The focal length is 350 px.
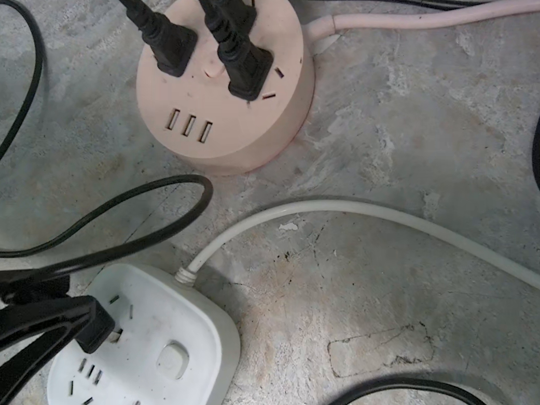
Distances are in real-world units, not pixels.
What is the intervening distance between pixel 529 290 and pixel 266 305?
139 millimetres

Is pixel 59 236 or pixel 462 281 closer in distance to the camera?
pixel 462 281

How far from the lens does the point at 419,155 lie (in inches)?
7.94

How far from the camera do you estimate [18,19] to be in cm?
32.6

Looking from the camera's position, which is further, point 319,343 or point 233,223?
point 233,223

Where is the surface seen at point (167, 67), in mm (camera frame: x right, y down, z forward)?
(-62, -75, 223)

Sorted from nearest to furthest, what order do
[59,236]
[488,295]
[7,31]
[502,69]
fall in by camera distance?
[488,295], [502,69], [59,236], [7,31]

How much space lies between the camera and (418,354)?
6.98 inches

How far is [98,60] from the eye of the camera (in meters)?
0.289

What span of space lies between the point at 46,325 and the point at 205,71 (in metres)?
0.152

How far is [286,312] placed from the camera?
0.663 ft

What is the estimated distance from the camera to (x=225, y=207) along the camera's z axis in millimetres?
229

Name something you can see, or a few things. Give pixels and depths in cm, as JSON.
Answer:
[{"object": "plug", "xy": [170, 46], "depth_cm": 21.2}, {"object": "hub", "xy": [172, 392], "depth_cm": 17.9}]

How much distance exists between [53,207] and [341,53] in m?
0.231

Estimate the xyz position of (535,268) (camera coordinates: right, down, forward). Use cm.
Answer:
(13.5, 3.2, 17.2)

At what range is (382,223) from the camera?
198mm

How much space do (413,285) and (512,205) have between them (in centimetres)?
6.4

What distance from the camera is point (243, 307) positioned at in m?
0.210
